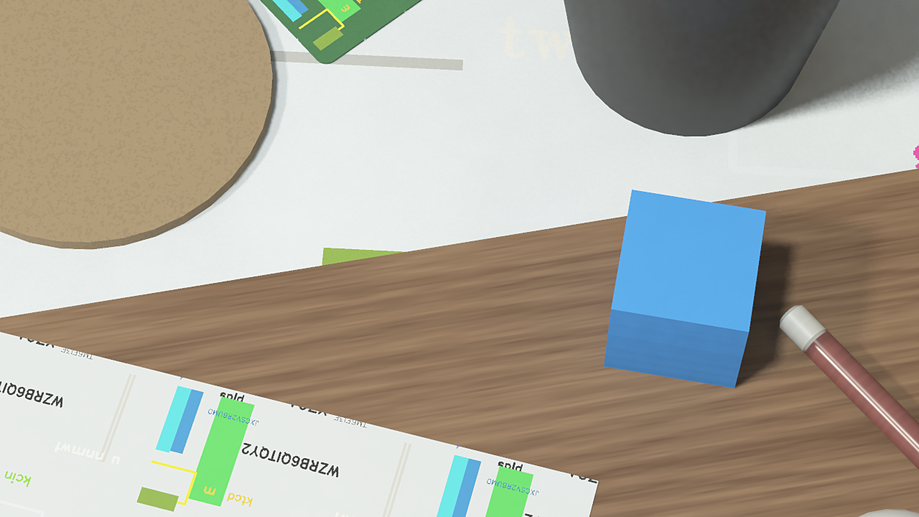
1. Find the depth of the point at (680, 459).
56.9 centimeters
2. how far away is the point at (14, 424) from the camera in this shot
57.3 centimeters
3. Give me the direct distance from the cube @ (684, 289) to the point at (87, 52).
17.6 centimeters
